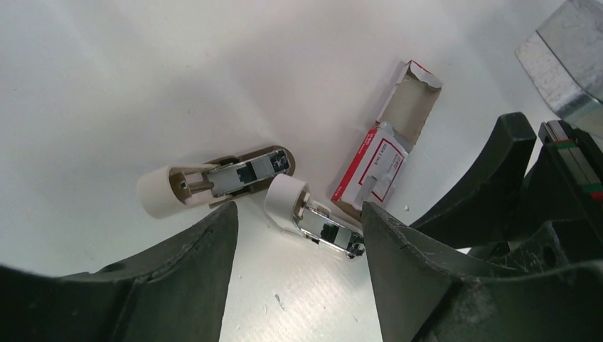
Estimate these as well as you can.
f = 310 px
The estimated width of the red-and-white box is 0.04 meters.
Seen from the camera, the red-and-white box lies at a depth of 0.22 meters.
